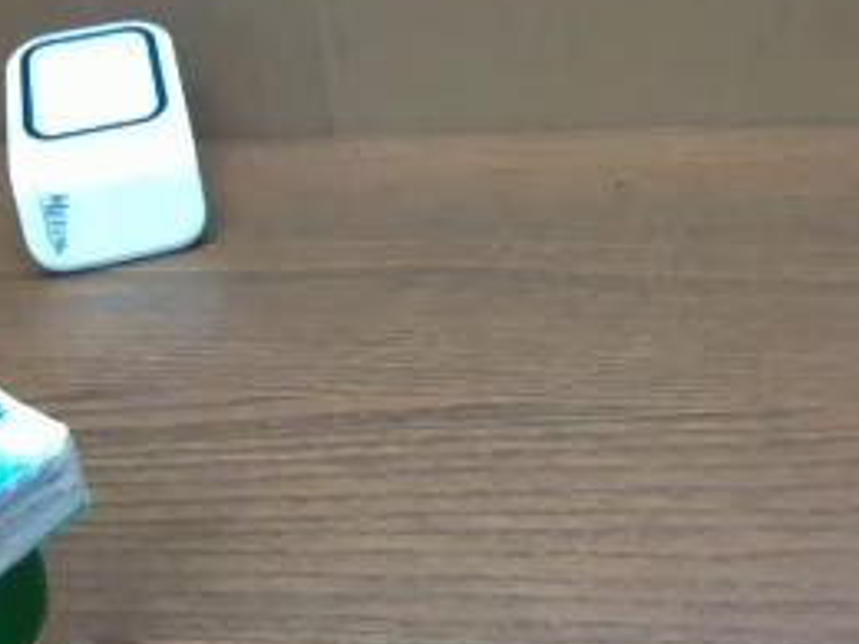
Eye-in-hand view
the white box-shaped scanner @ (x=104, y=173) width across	8.9 cm
